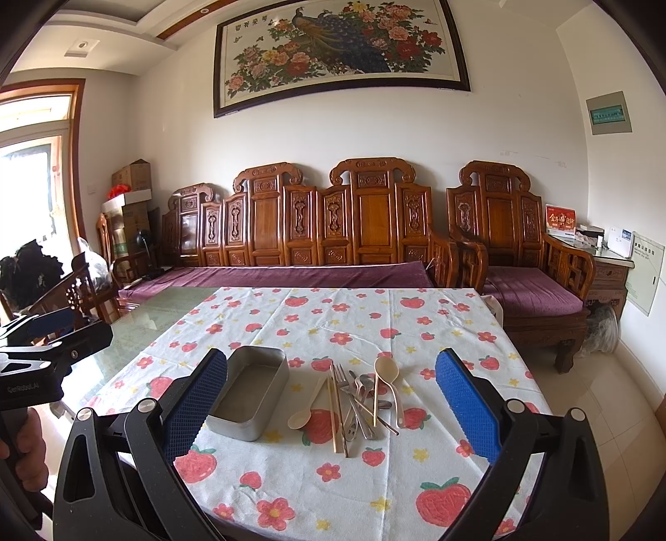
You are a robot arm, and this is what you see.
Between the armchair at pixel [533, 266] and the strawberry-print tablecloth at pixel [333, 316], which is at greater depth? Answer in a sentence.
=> For the armchair at pixel [533, 266] versus the strawberry-print tablecloth at pixel [333, 316], the deeper object is the armchair.
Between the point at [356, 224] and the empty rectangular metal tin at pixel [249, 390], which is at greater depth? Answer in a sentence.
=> For the point at [356, 224] versus the empty rectangular metal tin at pixel [249, 390], the deeper object is the point at [356, 224].
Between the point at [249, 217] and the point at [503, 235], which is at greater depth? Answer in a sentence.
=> For the point at [249, 217] versus the point at [503, 235], the deeper object is the point at [249, 217].
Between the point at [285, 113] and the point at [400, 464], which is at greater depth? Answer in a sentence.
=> For the point at [285, 113] versus the point at [400, 464], the deeper object is the point at [285, 113].
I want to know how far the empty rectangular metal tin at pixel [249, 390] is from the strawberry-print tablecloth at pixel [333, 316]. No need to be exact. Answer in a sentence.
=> The vector from the empty rectangular metal tin at pixel [249, 390] to the strawberry-print tablecloth at pixel [333, 316] has a length of 35 cm.
